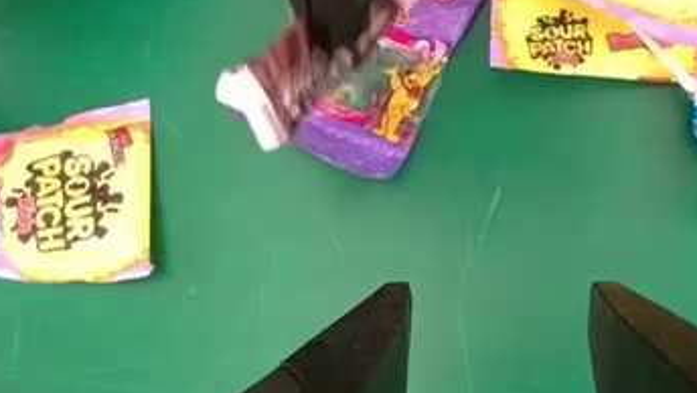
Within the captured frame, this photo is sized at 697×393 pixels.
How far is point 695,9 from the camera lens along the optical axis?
21.0cm

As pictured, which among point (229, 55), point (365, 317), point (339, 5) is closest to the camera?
point (365, 317)

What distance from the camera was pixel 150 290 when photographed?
257mm

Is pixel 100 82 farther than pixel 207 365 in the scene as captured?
Yes

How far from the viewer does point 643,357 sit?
0.078 m

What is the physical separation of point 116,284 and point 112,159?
0.049 m

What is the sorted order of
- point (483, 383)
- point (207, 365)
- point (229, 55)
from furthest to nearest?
point (229, 55) > point (207, 365) > point (483, 383)

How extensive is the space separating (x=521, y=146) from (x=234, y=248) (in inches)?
4.45

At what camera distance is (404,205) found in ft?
0.781

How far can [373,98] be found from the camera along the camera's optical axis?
0.241 m

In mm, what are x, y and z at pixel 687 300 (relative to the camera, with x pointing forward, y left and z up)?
(205, -112, -34)

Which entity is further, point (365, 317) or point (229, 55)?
point (229, 55)

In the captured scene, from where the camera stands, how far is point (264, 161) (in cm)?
25.7

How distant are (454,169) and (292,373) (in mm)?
173

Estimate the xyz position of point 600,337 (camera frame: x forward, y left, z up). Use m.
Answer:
(0.094, -0.038, -0.021)

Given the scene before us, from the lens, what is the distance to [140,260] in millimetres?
252

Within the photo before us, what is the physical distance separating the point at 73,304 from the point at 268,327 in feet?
0.264

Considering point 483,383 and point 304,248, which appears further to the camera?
point 304,248

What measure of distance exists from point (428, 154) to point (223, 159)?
8.1cm

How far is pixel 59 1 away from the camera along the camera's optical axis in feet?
0.988

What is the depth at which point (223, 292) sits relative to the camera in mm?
249

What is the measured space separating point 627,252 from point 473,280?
0.175 feet

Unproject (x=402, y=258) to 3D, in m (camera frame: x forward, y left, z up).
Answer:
(0.234, -0.020, -0.022)
